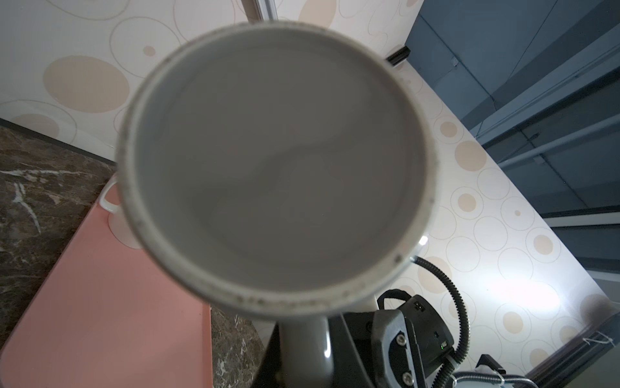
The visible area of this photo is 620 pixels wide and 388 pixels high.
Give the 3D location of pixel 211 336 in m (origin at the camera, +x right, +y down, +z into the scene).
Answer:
(-0.196, 0.272, 0.444)

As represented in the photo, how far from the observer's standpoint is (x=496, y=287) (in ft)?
2.200

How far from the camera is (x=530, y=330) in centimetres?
64.4

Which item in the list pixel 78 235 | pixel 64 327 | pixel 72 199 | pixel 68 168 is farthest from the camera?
pixel 68 168

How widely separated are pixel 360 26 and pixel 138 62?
1.795ft

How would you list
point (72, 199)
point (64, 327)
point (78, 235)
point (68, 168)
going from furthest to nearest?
point (68, 168) → point (72, 199) → point (78, 235) → point (64, 327)

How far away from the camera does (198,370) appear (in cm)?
36.7

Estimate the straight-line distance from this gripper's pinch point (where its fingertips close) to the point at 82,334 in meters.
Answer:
0.317

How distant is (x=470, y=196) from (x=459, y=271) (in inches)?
9.20

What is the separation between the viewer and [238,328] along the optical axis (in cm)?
54.2

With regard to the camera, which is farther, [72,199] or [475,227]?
[475,227]

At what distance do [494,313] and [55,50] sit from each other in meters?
1.122

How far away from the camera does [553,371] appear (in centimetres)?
60.8

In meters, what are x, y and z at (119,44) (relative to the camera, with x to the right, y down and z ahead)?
(-0.295, -0.219, 0.340)

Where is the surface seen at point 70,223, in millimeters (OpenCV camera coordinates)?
(-338, 39, 308)

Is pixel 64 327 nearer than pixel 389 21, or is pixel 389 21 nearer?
pixel 64 327

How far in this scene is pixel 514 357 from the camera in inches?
24.94

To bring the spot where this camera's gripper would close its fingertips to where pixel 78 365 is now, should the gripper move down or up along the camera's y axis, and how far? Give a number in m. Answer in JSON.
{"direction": "down", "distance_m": 0.120}

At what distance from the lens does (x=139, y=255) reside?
15.10 inches

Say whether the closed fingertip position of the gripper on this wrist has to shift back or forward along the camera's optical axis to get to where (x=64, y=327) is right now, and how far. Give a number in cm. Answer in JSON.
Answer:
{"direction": "forward", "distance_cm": 14.4}

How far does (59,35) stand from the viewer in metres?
0.295

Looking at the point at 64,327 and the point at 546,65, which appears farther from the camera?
the point at 546,65

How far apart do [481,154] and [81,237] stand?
1043 mm

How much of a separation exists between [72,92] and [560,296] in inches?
50.00

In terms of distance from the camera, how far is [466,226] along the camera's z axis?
71.0 cm

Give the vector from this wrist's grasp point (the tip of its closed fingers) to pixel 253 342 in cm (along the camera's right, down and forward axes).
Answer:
(-14.1, 31.6, 47.8)

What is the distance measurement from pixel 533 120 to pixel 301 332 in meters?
3.312
